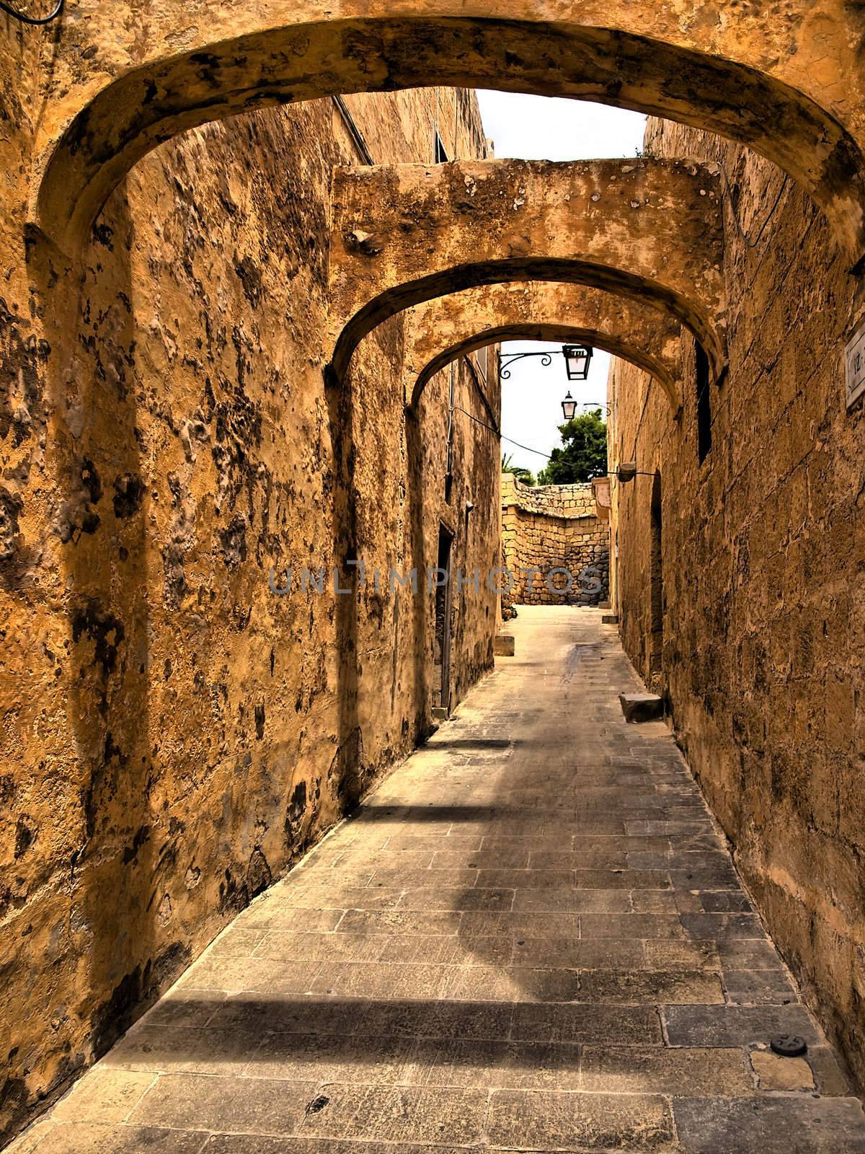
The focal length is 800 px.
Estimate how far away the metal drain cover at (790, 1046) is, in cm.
218.8
